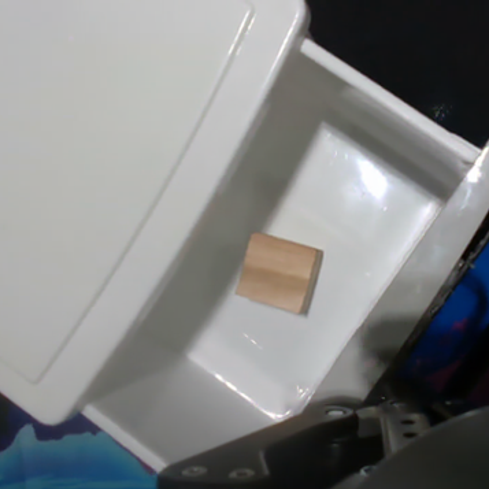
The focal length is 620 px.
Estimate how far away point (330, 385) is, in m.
0.21
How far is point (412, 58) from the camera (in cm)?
38.9
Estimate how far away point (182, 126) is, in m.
0.21
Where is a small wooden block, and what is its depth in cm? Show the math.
Location: (282, 262)
Endpoints: (244, 263), (314, 283)
Size in the image = sqrt((314 - 244)**2 + (283 - 263)**2) = 73 px
Real size ~ 3.2 cm
Depth = focal length * real size / size in the image = 620 * 3.2 / 73 = 27.2 cm
